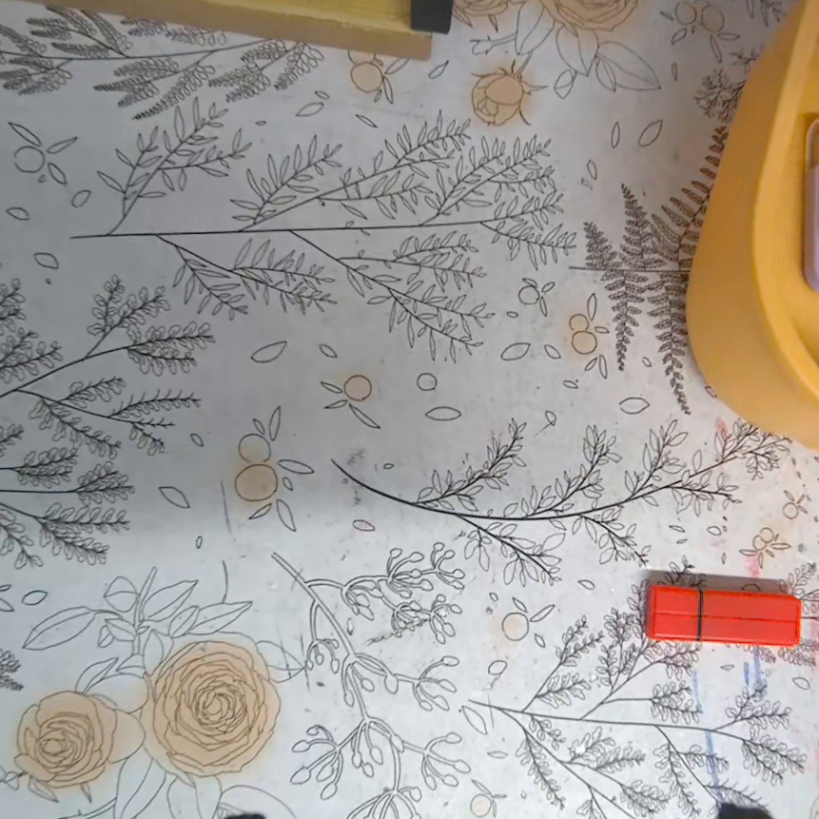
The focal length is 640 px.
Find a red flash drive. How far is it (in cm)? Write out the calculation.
Position in the image: (690, 615)
Opposite edges: (647, 611), (800, 623)
Span in pixels = √((800 − 647)² + (623 − 611)²) = 153 px
Real span ≈ 5.5 cm
Depth = focal length × real span / span in pixels = 640 × 5.5 / 153 = 23.0 cm
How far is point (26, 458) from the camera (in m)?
0.190
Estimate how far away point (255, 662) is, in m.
0.199
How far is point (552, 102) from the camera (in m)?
0.224
